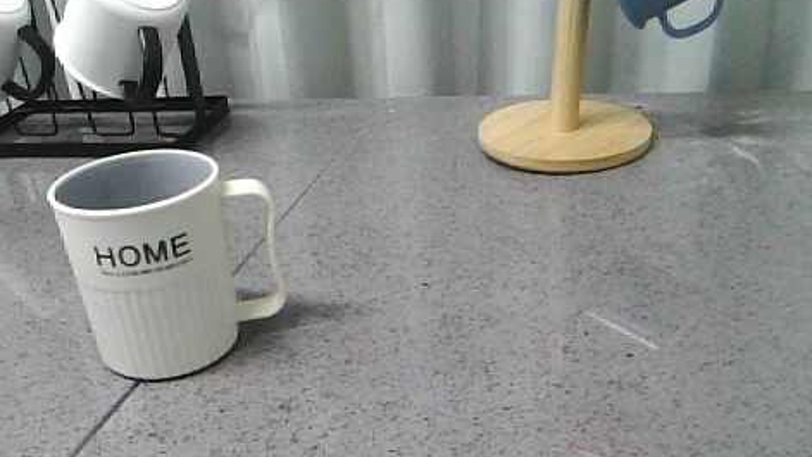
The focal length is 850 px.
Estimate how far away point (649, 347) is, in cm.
41.5
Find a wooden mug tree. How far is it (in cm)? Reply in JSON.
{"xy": [564, 135], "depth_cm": 63.4}
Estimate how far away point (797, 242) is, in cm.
48.7
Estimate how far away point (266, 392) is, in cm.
41.7
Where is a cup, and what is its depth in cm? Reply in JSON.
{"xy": [142, 212], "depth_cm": 38.1}
